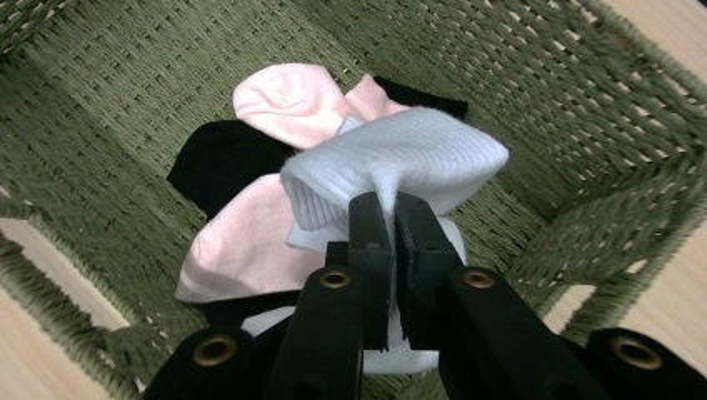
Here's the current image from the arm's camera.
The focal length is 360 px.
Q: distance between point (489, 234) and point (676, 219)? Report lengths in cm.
Roughly 11.6 cm.

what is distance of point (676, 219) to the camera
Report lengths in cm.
Roughly 15.7 cm.

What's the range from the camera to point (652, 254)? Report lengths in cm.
Roughly 15.1 cm.

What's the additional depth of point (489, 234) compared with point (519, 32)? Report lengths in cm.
Roughly 6.3 cm.

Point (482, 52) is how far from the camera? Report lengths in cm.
Roughly 23.5 cm.

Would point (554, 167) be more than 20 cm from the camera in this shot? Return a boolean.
True

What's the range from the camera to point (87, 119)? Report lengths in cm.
Roughly 26.4 cm.

